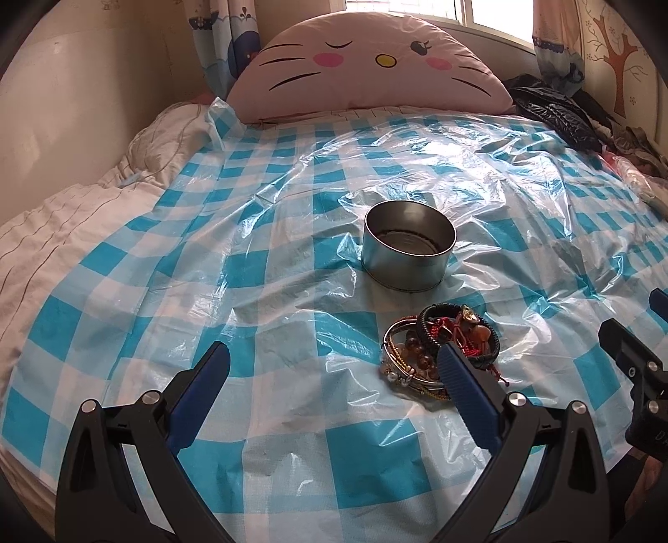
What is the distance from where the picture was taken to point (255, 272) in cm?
27.8

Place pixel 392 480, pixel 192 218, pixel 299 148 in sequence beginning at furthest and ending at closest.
1. pixel 299 148
2. pixel 192 218
3. pixel 392 480

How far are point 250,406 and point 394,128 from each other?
0.726 m

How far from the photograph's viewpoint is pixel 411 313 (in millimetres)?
230

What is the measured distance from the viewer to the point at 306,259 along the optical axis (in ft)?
0.921

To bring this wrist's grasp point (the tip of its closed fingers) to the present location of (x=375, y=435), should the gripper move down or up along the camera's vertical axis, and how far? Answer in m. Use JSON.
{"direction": "down", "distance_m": 0.061}

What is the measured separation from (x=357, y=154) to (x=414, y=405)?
1.680ft

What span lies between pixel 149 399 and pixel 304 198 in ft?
1.151

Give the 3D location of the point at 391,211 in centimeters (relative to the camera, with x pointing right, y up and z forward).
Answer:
(6.9, 7.0, 28.8)

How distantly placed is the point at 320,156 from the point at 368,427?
1.758 ft

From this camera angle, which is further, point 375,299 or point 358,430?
point 375,299

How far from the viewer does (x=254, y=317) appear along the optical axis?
23.3 cm

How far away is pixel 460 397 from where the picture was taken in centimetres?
8.2

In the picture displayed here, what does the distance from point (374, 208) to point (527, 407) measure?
24.6 centimetres

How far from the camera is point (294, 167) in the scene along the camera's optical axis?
49.3 centimetres

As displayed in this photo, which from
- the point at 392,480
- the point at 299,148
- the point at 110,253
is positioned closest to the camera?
the point at 392,480

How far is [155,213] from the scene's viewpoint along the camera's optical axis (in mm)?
353

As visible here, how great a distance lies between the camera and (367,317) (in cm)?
22.4

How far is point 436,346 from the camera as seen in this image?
0.530 feet

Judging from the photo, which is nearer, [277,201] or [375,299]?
[375,299]

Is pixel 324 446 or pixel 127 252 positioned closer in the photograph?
pixel 324 446

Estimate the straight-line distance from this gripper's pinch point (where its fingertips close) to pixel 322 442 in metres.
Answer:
0.071

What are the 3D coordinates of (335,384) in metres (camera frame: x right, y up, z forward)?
(0.003, -0.074, 0.159)

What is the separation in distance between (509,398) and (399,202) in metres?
0.254

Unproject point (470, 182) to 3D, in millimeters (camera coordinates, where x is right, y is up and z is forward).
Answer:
(235, 152, 372)

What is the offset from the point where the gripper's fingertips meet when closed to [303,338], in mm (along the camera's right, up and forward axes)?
(-22, -18, 71)

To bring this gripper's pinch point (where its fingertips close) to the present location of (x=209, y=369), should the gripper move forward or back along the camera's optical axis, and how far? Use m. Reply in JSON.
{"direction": "back", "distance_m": 0.041}
